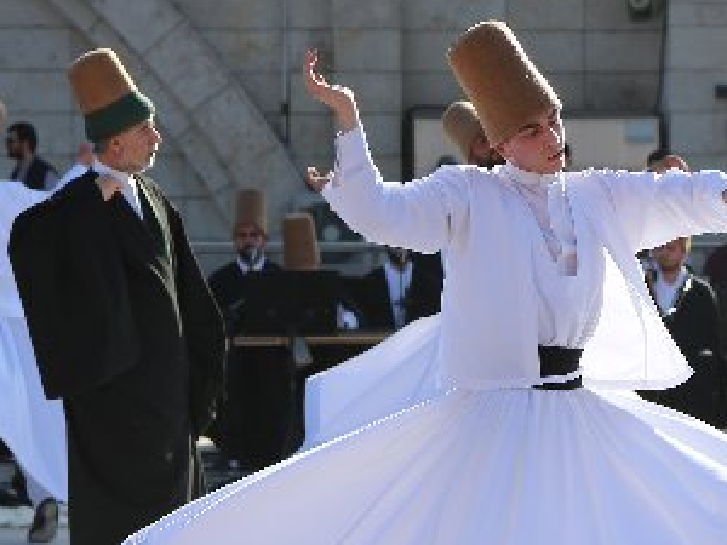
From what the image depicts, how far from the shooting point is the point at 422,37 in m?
29.3

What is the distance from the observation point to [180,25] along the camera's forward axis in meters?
28.9

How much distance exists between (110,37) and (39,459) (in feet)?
46.2

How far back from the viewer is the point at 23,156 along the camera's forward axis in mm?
21786

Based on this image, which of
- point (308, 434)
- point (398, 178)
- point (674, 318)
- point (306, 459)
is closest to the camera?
point (306, 459)

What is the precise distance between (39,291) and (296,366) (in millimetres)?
6945

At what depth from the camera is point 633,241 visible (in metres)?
8.70

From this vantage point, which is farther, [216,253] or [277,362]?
[216,253]

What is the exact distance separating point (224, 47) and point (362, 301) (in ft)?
29.4

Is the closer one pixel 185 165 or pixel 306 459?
pixel 306 459

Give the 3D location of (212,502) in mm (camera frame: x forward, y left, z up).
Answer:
(8418, 351, -534)

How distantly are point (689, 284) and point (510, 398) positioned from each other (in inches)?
411

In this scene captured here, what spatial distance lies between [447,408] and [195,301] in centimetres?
401

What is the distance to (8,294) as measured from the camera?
1575 cm

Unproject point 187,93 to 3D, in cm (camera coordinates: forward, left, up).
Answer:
(2892, 139, 142)

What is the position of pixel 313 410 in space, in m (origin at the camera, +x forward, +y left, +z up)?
(14.23, 0.19, -0.54)

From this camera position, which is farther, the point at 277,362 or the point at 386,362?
the point at 277,362

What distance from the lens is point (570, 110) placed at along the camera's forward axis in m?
29.2

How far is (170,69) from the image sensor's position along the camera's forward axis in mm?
28966

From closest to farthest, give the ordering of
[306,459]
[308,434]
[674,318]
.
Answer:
[306,459]
[308,434]
[674,318]

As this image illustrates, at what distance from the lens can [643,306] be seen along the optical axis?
8821 millimetres

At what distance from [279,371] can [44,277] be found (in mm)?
7013

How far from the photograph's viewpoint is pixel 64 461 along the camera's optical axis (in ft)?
50.5
